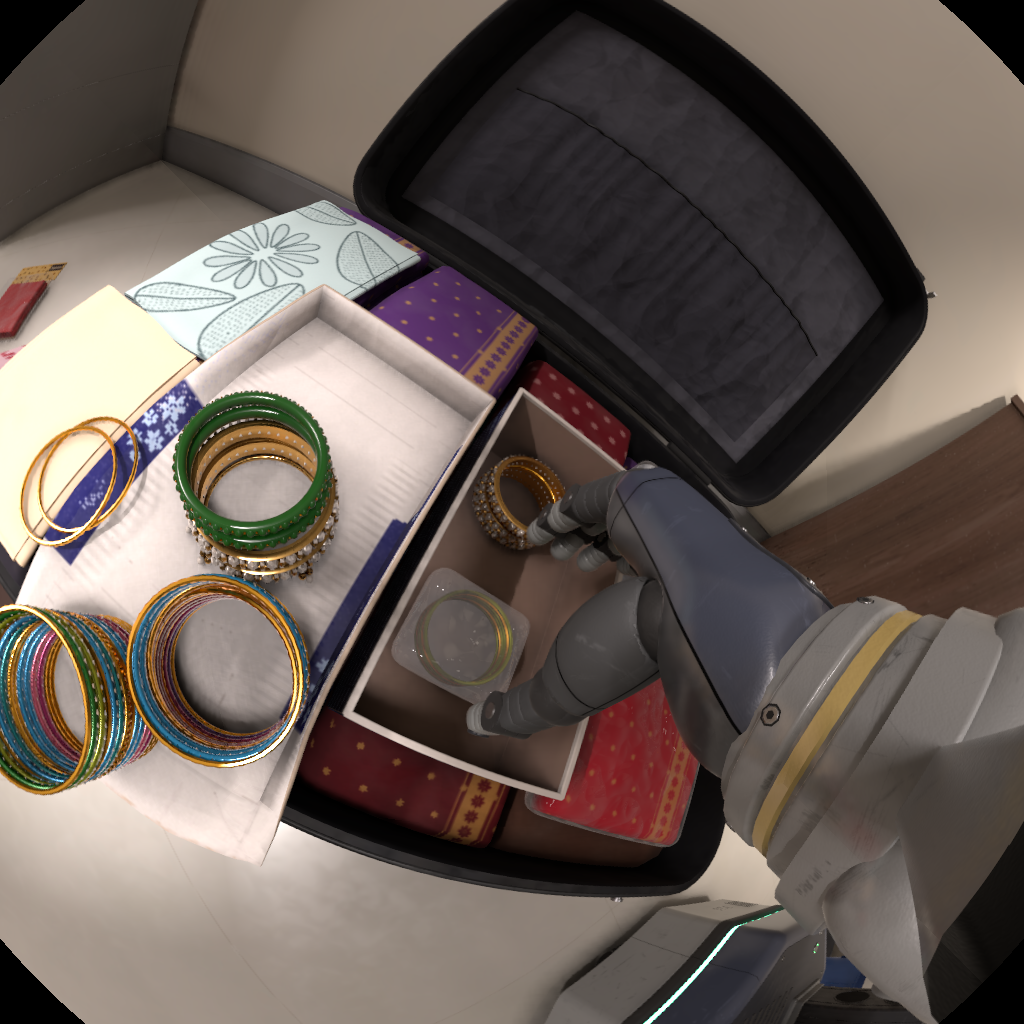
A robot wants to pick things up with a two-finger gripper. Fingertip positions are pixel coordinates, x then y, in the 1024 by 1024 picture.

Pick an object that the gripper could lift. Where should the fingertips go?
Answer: [[217, 779], [246, 569]]

